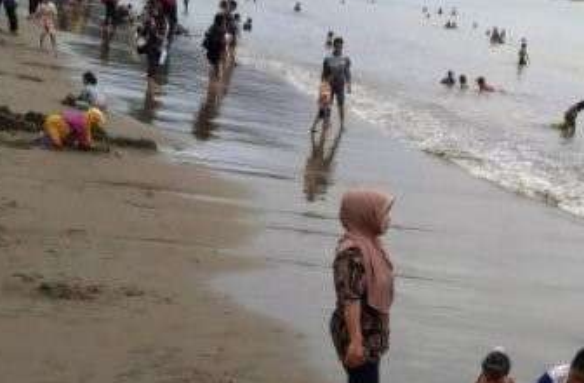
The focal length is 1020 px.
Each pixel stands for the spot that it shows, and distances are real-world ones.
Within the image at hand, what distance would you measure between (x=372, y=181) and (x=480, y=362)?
280 inches

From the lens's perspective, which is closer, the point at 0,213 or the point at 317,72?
the point at 0,213

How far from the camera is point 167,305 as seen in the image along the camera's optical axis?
299 inches

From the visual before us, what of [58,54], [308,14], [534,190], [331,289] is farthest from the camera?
[308,14]

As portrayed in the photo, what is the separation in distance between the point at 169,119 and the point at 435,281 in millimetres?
8232

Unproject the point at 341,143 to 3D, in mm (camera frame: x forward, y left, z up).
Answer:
(17644, -854, 823)

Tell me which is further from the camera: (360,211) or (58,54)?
(58,54)

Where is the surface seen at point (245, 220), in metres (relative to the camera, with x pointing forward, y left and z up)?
(10.80, 0.49, -0.30)

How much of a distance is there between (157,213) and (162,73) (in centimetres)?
1293

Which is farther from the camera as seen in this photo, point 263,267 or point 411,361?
point 263,267

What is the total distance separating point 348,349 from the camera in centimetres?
520

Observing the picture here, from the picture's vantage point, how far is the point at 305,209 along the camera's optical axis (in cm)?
1182

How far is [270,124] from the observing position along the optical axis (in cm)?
1855

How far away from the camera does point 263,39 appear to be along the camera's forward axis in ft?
138

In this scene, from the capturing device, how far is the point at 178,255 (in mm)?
9083

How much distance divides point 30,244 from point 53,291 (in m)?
1.23

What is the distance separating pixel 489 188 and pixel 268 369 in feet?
30.4

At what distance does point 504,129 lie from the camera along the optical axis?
80.3ft

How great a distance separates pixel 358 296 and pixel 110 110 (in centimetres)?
1193

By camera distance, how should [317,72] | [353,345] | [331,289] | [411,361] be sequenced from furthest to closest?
[317,72] > [331,289] > [411,361] > [353,345]

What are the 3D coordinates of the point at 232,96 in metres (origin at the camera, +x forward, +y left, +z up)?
(21.27, 1.25, 1.97)

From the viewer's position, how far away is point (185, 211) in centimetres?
1072

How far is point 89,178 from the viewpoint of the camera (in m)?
11.4
